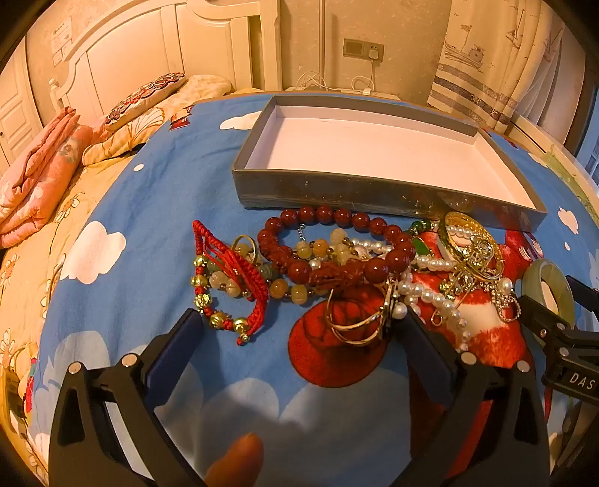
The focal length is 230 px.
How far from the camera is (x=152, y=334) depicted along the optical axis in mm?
104

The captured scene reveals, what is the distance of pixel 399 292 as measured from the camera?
110mm

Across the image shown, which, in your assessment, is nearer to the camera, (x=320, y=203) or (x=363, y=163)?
(x=320, y=203)

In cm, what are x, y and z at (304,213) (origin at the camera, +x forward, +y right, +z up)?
(14.6, 0.4, 2.1)

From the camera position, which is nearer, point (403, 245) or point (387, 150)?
point (403, 245)

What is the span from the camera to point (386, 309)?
96 millimetres

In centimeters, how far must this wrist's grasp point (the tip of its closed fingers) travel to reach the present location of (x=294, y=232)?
4.7

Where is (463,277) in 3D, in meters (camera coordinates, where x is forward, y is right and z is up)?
(0.115, 0.102, -0.019)

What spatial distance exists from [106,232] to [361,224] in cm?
20.1

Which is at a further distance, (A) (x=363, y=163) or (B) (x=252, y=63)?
(B) (x=252, y=63)

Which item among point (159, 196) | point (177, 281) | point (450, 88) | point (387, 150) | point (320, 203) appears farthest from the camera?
point (450, 88)

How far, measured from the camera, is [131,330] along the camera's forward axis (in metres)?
0.104

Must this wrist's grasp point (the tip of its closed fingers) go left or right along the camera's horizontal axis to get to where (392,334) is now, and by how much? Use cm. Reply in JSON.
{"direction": "right", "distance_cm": 4.9}

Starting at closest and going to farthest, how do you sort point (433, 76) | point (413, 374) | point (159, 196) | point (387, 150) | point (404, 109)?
point (413, 374) < point (159, 196) < point (387, 150) < point (404, 109) < point (433, 76)

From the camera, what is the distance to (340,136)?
222 mm

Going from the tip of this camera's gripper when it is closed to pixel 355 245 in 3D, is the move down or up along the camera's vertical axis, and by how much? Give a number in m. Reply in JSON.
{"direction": "up", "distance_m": 0.036}

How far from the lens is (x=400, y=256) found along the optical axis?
98 mm

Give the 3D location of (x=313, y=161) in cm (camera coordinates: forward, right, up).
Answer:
(19.1, 1.3, 7.4)

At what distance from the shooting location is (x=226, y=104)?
297mm

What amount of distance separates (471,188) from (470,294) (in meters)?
0.127

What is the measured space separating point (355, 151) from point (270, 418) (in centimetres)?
21.9

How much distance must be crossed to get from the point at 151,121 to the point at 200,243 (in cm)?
70.5

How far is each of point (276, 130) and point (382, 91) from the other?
927mm

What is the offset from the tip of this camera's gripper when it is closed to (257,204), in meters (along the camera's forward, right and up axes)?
(0.025, -0.028, 0.064)

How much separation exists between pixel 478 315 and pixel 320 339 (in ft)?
0.323

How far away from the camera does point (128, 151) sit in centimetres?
58.9

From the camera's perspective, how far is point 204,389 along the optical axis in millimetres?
89
